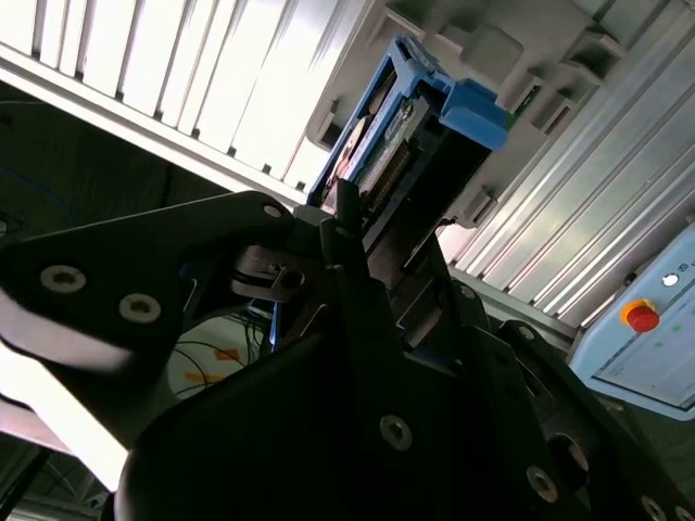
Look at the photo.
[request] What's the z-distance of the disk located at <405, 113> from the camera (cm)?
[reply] The z-distance from the camera to the disk located at <405, 113> is 14.7 cm.
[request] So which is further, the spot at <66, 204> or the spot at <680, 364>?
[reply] Depth comparison of the spot at <66, 204> and the spot at <680, 364>: the farther is the spot at <66, 204>.
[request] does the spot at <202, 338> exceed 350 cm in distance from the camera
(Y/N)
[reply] N.
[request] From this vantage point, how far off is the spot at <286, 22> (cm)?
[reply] From where the picture was taken, the spot at <286, 22> is about 37.9 cm away.
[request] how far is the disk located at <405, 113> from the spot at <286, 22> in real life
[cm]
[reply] The actual distance between the spot at <286, 22> and the disk located at <405, 113> is close to 29.2 cm.
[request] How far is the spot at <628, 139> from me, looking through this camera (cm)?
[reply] From the viewpoint of this photo, the spot at <628, 139> is 41.8 cm away.
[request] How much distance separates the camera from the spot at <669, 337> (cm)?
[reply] The range from the camera to the spot at <669, 337> is 50.6 cm.
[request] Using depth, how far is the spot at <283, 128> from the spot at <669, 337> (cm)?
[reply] The spot at <283, 128> and the spot at <669, 337> sit about 50.6 cm from each other.
